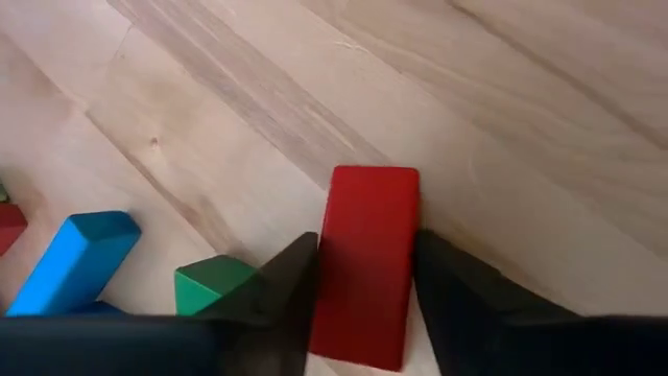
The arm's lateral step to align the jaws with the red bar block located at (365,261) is 0.1 inches left.
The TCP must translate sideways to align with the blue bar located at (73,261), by 3.9 inches left.
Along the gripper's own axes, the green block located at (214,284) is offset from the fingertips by 1.7 inches left, 0.1 inches down and 0.7 inches back.
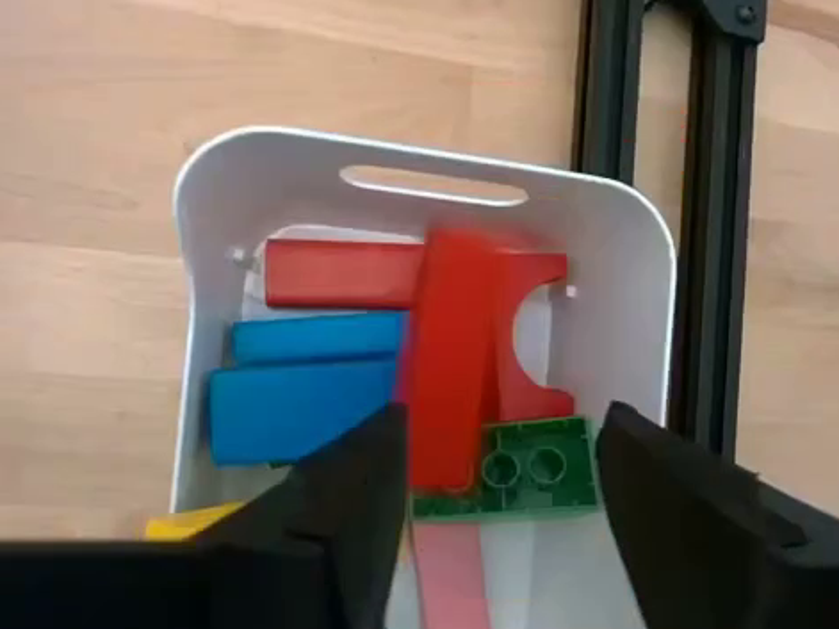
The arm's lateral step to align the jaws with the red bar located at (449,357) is 0.5 inches left.
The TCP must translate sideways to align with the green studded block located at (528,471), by 0.6 inches right.
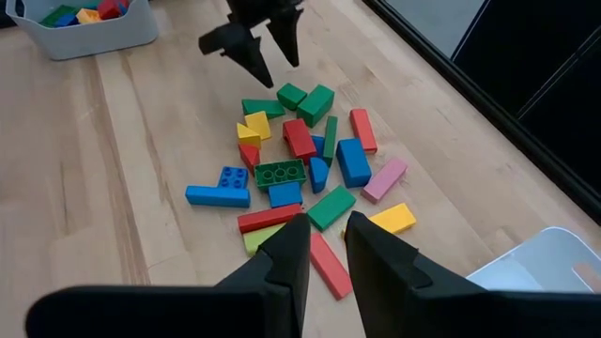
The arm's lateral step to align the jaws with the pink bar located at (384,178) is 3.9 inches right.
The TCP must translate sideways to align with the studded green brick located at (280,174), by 1.6 inches left.
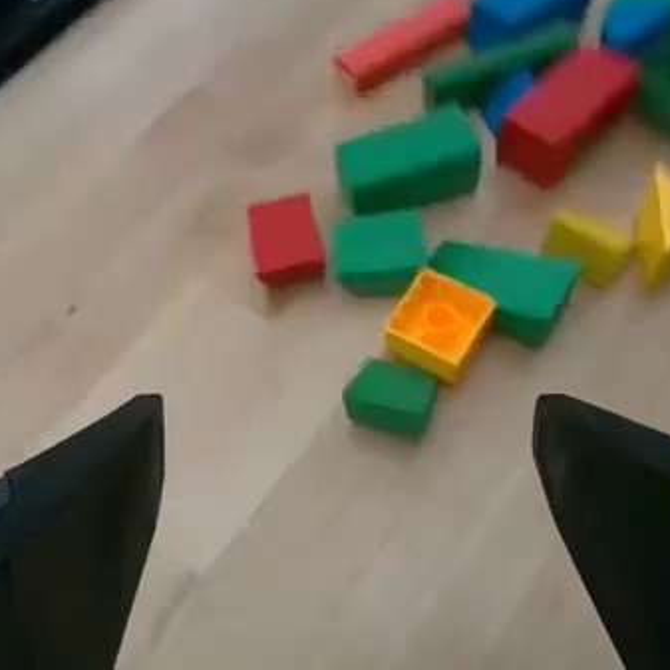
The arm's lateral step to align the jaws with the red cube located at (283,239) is 0.4 inches left.
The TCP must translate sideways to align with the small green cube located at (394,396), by 1.2 inches right.
